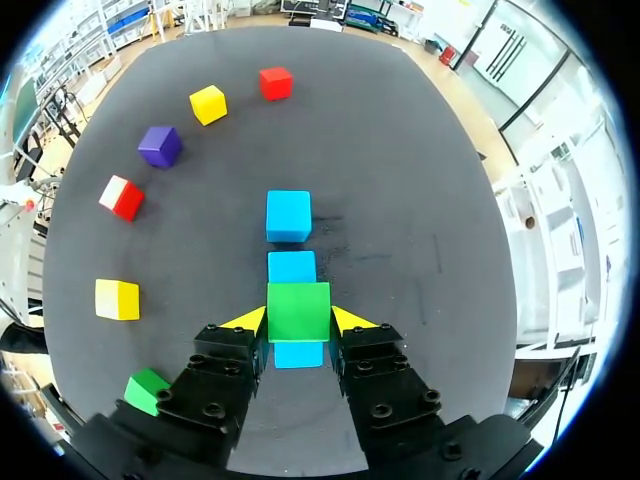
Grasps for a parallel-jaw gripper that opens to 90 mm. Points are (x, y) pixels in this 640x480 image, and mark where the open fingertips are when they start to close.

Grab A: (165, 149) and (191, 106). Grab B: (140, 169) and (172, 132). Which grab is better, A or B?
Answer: B

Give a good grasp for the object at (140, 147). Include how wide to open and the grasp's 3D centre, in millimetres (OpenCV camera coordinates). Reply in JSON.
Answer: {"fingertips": [[146, 175], [177, 130]], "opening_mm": 60, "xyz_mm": [-146, -82, 167]}

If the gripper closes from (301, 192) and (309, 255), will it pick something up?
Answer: Yes

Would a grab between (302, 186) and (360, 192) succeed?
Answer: No

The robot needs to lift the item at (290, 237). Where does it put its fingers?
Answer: [[253, 221], [320, 223]]

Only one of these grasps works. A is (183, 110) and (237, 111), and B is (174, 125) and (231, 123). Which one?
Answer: A

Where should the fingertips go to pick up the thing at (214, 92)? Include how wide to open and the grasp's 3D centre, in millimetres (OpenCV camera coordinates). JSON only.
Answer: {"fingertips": [[188, 121], [229, 100]], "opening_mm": 53, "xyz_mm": [-108, -137, 189]}

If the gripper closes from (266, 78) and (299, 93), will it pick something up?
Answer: Yes

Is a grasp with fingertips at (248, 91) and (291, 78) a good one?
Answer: Yes

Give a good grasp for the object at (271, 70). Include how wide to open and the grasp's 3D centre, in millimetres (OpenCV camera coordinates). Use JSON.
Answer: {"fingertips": [[254, 93], [294, 84]], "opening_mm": 52, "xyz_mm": [-38, -176, 212]}

